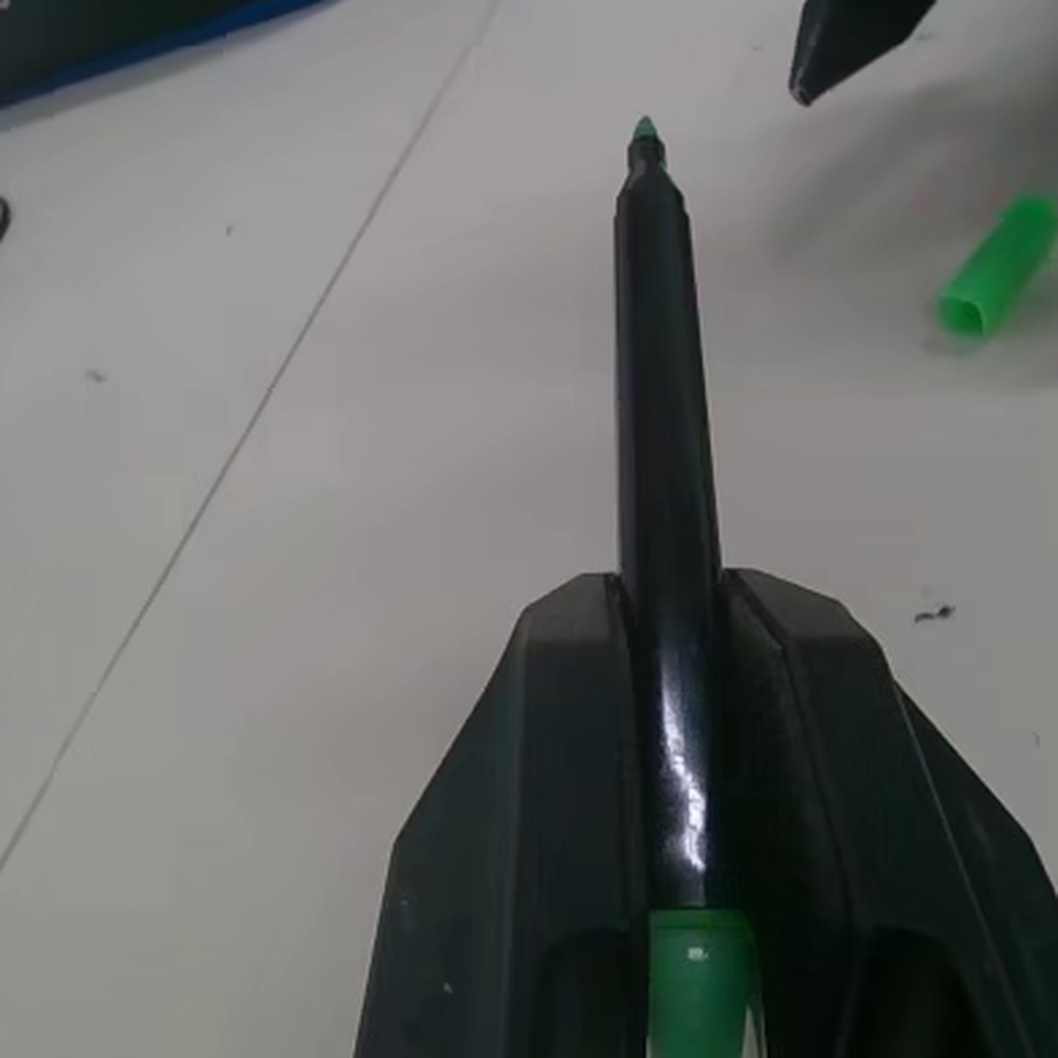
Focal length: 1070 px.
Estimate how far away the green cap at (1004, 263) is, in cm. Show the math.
Actual size ~ 3.2 cm
Endpoints: (952, 332), (1052, 203)
Size in the image = sqrt((1052 - 952)**2 + (332 - 203)**2) = 163 px
Depth = focal length * actual size / size in the image = 1070 * 3.2 / 163 = 21.0 cm
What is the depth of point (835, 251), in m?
0.230
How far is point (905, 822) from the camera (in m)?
0.064
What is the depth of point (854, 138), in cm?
25.0
